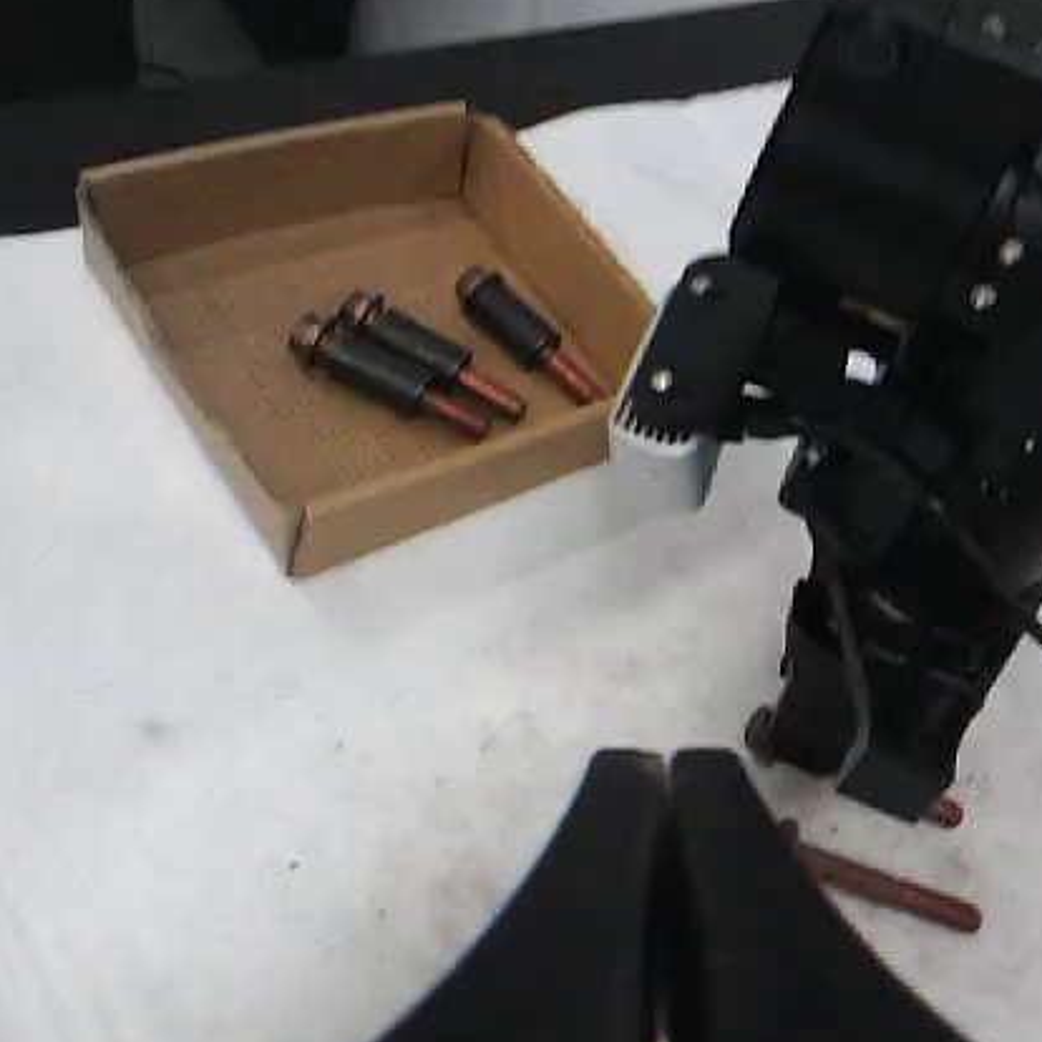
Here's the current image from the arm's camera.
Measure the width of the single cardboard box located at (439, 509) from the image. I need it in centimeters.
Around 16.7 cm across.
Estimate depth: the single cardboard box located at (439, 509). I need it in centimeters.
It's about 40.6 cm away.
